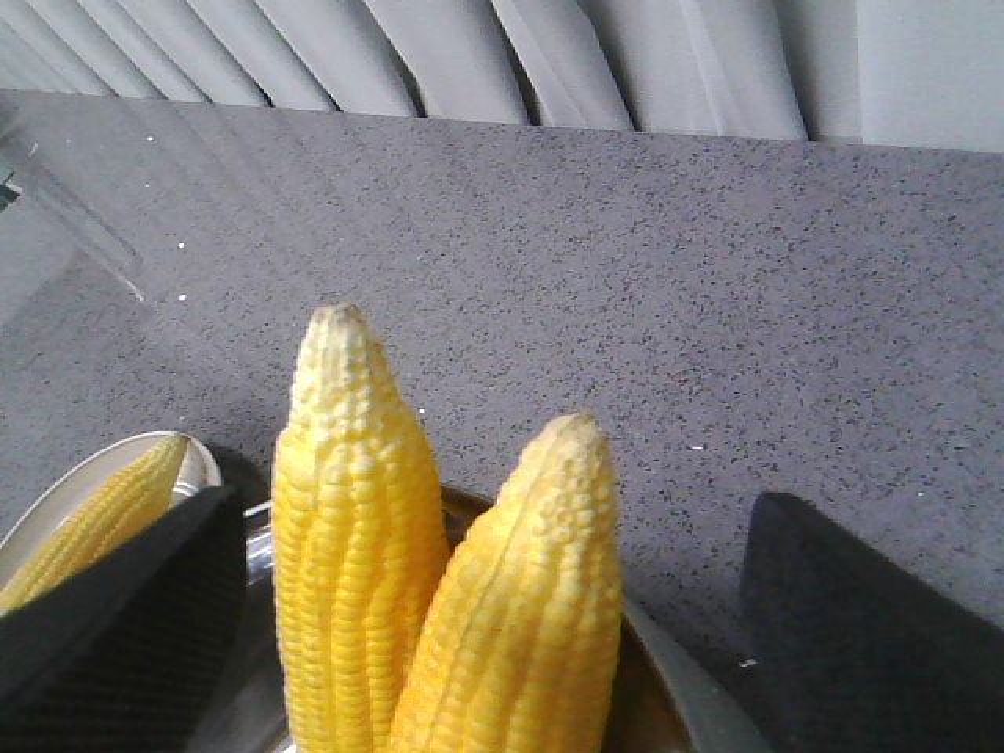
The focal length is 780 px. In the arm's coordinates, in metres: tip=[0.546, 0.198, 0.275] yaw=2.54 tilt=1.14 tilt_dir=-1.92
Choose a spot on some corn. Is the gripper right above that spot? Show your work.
Corn: at (510, 675)
Spot straight below the gripper: (654, 689)
Error right in the image: about -0.020 m
Error up in the image: about -0.002 m
Image right, in the arm's axes = (cos(yaw), sin(yaw)) = (cos(2.54), sin(2.54)) = (-0.824, 0.566)
Image up, in the arm's axes = (-sin(yaw), cos(yaw)) = (-0.566, -0.824)
Move = error right * image right + error up * image up = -0.020 * (-0.824, 0.566) + (-0.002) * (-0.566, -0.824) = (0.018, -0.010) m
Goal = tip + move = (0.546, 0.198) + (0.018, -0.010) = (0.564, 0.188) m
Length of the move = sqrt(0.018^2 + (-0.010)^2) = 0.021 m
Lined up (within 0.02 m)? 0.021 >= 0.02, so no
